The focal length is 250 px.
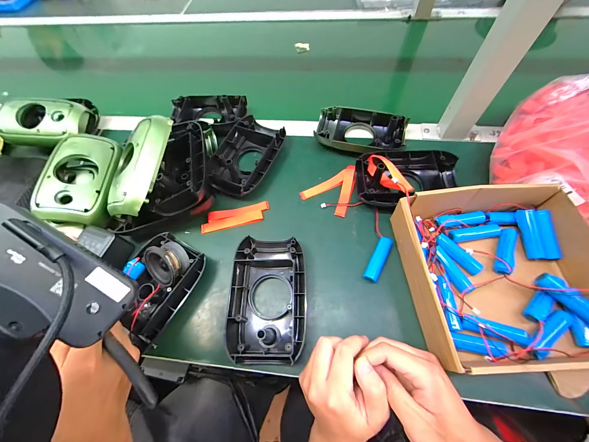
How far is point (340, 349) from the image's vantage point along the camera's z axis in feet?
0.837

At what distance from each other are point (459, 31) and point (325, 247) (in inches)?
27.36

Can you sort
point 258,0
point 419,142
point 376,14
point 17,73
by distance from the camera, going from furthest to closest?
point 17,73 > point 258,0 > point 376,14 > point 419,142

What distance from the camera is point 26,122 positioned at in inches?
18.71

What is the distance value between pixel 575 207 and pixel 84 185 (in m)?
0.670

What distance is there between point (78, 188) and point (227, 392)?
0.415 metres

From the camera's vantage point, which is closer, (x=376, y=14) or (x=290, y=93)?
(x=376, y=14)

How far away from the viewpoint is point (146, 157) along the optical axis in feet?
1.137

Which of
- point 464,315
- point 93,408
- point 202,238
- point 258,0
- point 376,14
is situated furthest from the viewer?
point 258,0

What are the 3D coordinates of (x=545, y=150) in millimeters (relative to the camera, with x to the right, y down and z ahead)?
(340, -96, 337)

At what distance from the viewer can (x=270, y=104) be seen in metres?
1.079

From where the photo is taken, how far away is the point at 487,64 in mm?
348

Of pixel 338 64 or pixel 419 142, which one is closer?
pixel 419 142

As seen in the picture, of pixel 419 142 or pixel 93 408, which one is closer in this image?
pixel 93 408

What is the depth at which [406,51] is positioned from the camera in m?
0.740

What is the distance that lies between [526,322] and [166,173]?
1.764 feet

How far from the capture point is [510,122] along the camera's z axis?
1.328 ft

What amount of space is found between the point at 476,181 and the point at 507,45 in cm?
20.1

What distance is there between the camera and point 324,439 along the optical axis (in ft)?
0.896

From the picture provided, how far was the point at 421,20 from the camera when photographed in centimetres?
65.9

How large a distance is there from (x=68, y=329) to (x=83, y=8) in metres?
1.263

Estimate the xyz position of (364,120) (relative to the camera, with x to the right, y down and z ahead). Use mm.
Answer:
(131, -188, 467)

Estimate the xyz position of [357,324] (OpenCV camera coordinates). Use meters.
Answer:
(0.084, 0.137, 0.330)
